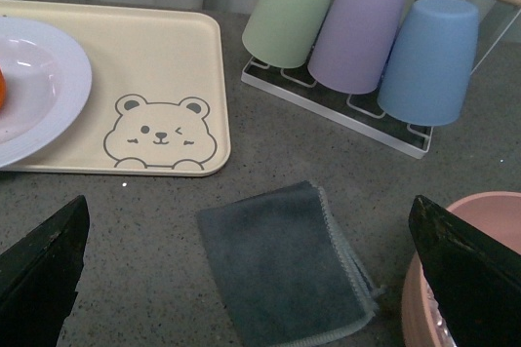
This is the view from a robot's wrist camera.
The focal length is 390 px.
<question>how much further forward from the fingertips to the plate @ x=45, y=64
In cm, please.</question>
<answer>34.5 centimeters.</answer>
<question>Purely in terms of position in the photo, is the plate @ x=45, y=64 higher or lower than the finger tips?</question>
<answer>Higher.</answer>
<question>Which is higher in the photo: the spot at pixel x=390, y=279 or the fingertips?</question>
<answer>The fingertips.</answer>
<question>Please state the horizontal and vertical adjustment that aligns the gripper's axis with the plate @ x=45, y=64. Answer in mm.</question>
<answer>Left: 200 millimeters / down: 101 millimeters.</answer>
